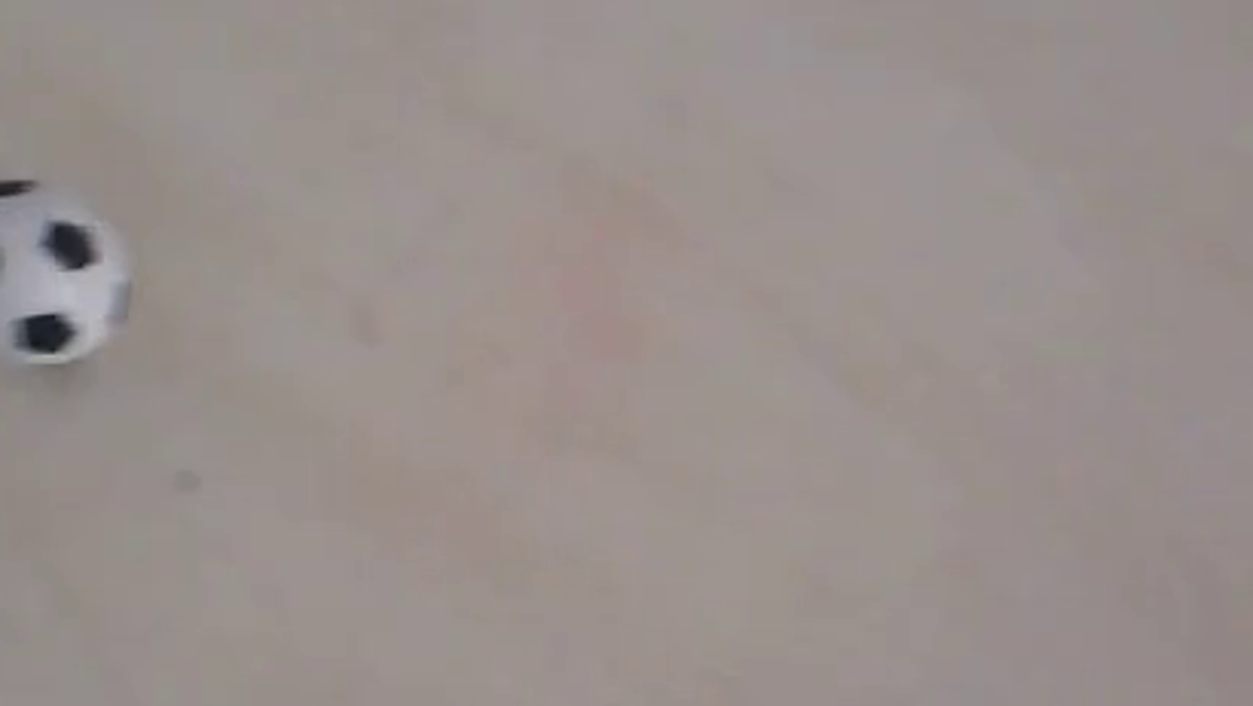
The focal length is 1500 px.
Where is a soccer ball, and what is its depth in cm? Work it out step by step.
Location: (32, 270)
Opposite edges: (32, 181), (32, 365)
Size in pixels = 365 − 181 = 184 px
Real size ≈ 3.4 cm
Distance from the camera = focal length × real size / size in pixels = 1500 × 3.4 / 184 = 27.7 cm
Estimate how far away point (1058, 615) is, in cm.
33.6
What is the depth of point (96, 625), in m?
0.30
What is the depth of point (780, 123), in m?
0.36
